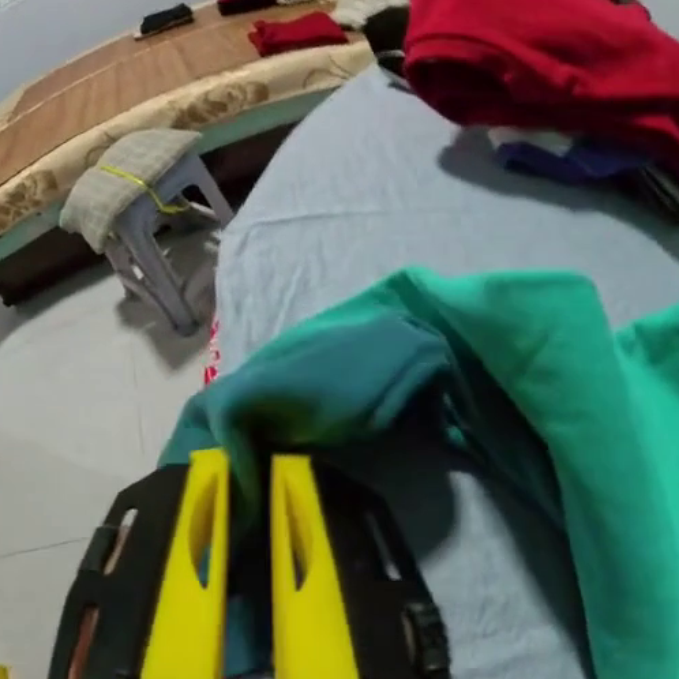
Let me know the depth of pixel x=55, y=558. No need to be exact. Reply in plain English.

It's roughly 84 cm from the lens.

how far between pixel x=82, y=394 and pixel x=449, y=566
No need to be exact. Reply in plain English.

I'd say 138 cm.

From where the camera stands, is pixel x=98, y=300 or pixel x=491, y=499 closer? Reply in plain English.

Pixel x=491, y=499 is closer to the camera.

Please give distance of pixel x=267, y=152 from pixel x=98, y=300. No need to be exact. Reply in plain English.

Somewhere around 88 cm.

What's the extra depth of pixel x=267, y=152 beyond pixel x=135, y=427? No need to be exact. Reply in plain English.

Pixel x=267, y=152 sits 30 cm further back.

